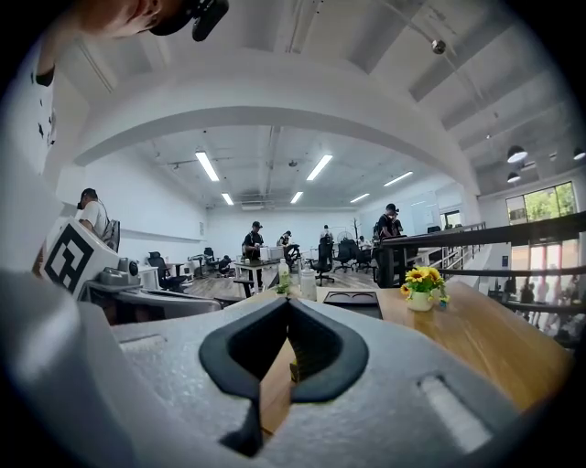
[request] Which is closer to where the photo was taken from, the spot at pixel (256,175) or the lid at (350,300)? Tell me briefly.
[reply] The lid at (350,300) is the nearer one.
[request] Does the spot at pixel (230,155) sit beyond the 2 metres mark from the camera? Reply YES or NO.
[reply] YES.
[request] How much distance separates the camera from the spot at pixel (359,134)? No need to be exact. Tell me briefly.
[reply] Its depth is about 1.2 metres.
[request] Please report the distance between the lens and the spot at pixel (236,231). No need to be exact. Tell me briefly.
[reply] I'd say 5.6 metres.
